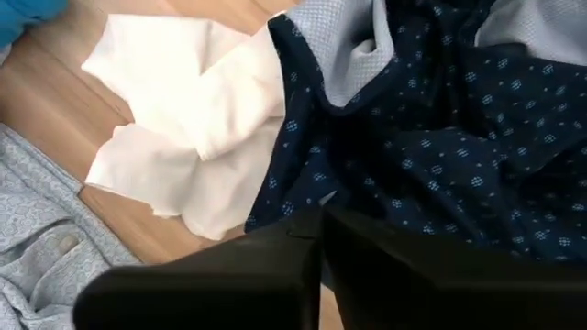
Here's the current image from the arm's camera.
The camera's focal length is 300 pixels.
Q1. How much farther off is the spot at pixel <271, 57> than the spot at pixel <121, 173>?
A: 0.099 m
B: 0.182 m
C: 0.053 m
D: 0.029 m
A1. D: 0.029 m

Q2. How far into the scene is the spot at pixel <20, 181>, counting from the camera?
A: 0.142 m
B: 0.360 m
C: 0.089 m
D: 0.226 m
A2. D: 0.226 m

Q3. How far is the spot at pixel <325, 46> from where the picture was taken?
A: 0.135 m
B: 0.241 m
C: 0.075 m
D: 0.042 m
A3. A: 0.135 m

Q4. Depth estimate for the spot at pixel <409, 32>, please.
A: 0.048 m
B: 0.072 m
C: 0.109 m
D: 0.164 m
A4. D: 0.164 m

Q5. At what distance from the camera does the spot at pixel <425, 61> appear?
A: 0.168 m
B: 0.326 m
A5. A: 0.168 m

